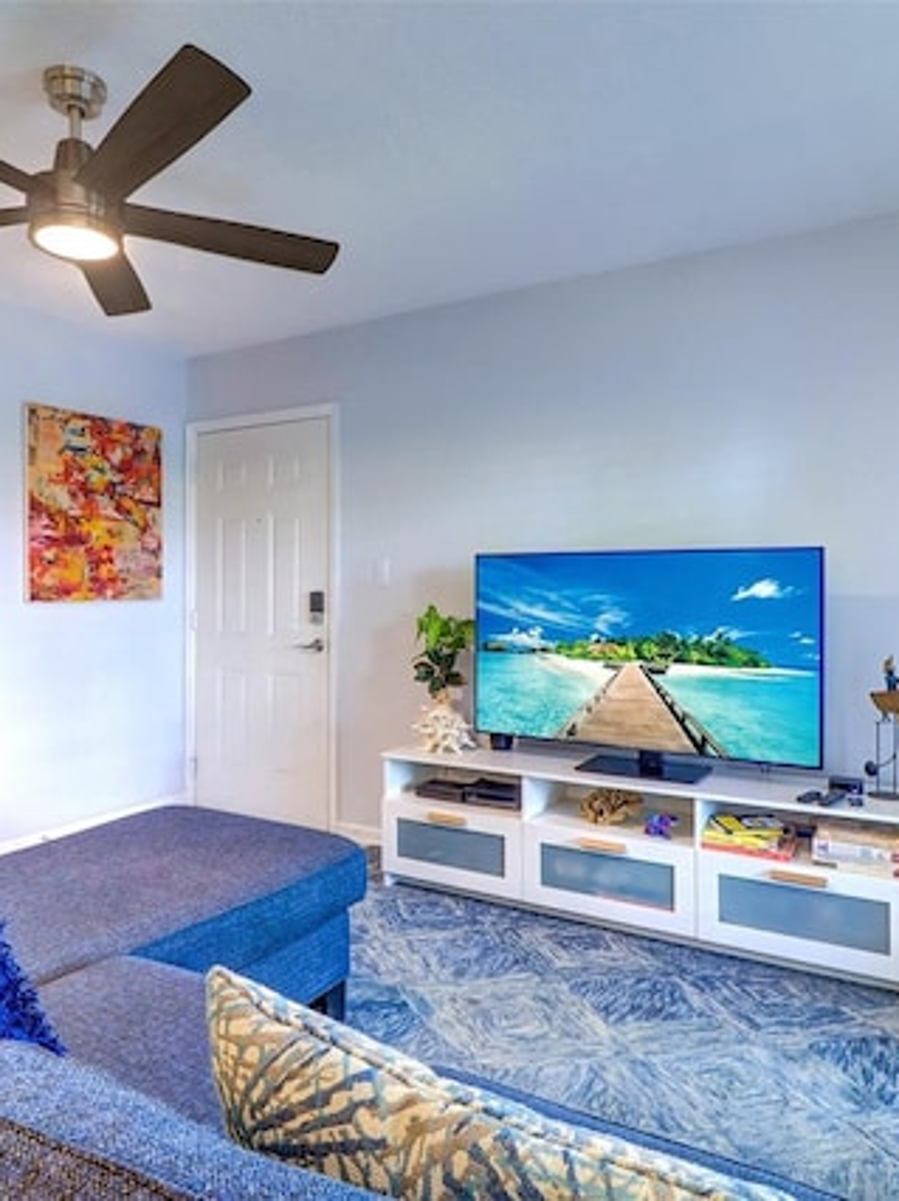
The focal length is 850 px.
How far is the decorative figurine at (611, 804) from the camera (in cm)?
296.1
